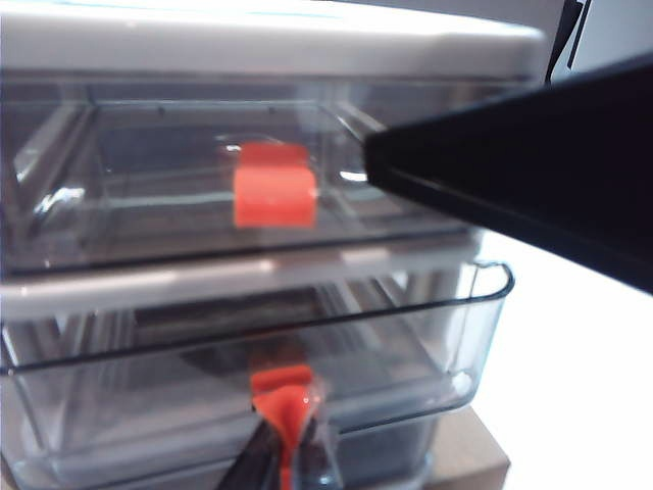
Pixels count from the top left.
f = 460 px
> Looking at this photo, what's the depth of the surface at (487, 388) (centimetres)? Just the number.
35.8
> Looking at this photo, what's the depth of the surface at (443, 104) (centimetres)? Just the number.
10.3
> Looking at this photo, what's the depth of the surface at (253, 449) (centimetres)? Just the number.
8.3
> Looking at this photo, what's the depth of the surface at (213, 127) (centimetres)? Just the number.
9.9
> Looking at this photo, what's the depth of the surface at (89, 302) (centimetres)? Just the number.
10.4
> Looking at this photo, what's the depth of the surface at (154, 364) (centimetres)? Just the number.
12.0
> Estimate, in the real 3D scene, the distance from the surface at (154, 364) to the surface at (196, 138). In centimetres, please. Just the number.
6.0
